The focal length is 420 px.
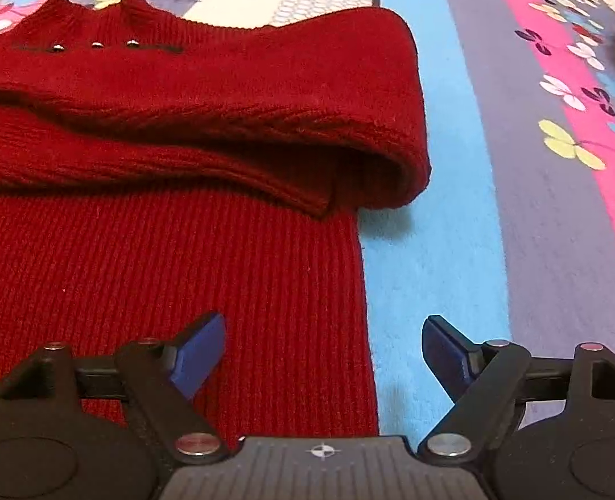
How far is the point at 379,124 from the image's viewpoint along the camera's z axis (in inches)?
8.14

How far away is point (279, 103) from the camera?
0.716 ft

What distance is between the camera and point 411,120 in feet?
0.717

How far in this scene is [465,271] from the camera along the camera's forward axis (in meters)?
0.248

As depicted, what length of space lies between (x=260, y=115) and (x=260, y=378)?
0.133 m

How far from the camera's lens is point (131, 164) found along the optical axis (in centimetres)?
22.6

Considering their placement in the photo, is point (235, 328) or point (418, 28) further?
point (418, 28)

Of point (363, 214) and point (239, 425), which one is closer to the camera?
point (239, 425)

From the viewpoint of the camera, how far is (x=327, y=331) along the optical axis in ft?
0.662

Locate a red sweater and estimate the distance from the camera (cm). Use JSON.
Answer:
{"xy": [100, 238], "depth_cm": 21.6}

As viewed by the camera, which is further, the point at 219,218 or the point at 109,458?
the point at 219,218

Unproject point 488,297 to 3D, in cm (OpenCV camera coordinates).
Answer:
(10.9, 3.0, 24.0)

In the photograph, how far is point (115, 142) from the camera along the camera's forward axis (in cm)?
23.4

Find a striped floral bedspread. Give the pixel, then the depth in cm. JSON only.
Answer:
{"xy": [556, 193], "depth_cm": 30.6}

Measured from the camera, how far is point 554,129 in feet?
1.189

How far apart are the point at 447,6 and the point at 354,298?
48.6 centimetres

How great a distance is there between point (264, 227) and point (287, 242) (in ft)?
0.051

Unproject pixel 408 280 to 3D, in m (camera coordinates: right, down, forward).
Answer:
(0.058, 0.018, 0.239)

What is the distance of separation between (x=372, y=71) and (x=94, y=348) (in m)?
0.215
